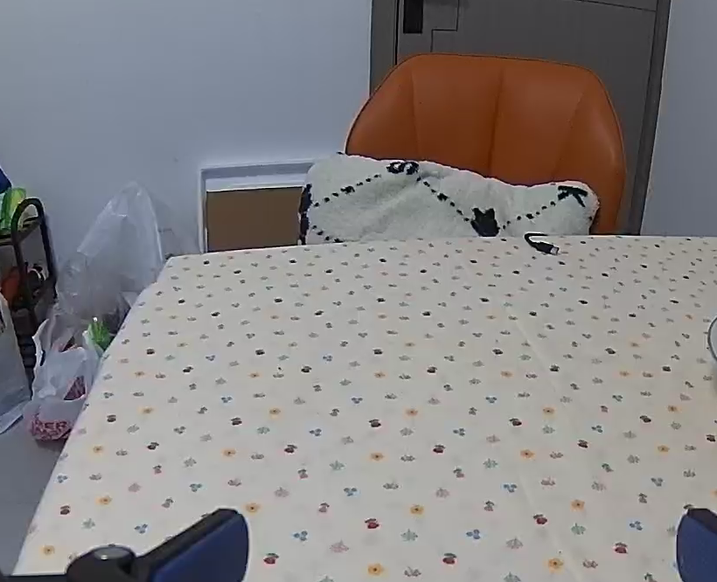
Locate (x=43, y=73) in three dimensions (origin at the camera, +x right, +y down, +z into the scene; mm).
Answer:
(-949, -652, 1692)

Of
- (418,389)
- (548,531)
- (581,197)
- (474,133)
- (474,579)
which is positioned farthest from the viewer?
(474,133)

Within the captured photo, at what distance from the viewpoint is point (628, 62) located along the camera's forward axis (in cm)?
179.1

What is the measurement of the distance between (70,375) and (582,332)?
1.412 meters

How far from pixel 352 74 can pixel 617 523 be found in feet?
5.441

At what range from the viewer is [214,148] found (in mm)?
1842

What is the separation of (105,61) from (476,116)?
1169 mm

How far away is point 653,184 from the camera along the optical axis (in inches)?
75.10

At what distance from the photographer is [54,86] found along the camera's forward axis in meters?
1.711

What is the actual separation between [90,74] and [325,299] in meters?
1.518

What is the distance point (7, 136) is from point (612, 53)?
1845 mm

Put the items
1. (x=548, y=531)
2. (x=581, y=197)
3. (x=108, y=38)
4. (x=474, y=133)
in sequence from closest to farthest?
(x=548, y=531) → (x=581, y=197) → (x=474, y=133) → (x=108, y=38)

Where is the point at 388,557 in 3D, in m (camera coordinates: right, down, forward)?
(0.012, 0.131, 0.304)

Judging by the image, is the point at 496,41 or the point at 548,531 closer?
the point at 548,531

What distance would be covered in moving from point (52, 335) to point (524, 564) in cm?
169.4

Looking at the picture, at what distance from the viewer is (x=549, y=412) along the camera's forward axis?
1.341 feet

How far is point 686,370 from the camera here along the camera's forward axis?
17.57 inches

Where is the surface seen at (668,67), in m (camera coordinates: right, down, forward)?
(0.919, -0.714, 1.756)

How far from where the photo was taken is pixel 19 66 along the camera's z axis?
1.672 meters

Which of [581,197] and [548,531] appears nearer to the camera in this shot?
[548,531]

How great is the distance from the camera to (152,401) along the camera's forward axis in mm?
433

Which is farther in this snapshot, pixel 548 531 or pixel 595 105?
pixel 595 105

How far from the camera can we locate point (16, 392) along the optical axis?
1.642 meters
